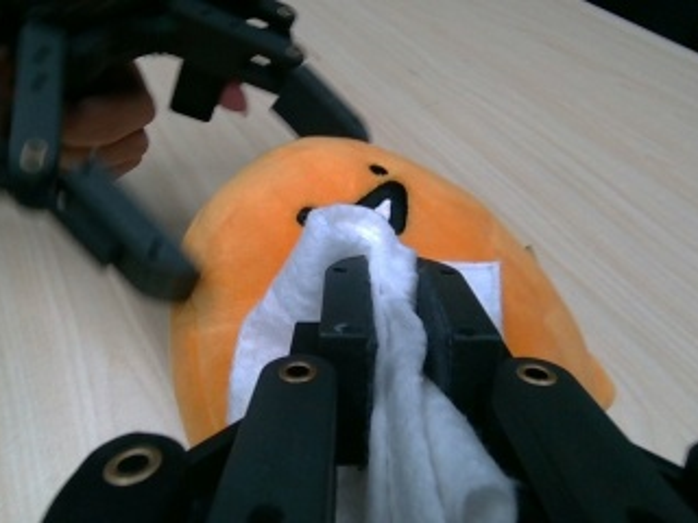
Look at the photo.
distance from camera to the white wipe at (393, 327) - 8.8 centimetres
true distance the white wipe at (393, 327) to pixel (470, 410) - 2.0 centimetres
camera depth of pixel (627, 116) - 35.8 centimetres
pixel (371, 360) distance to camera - 7.8 centimetres
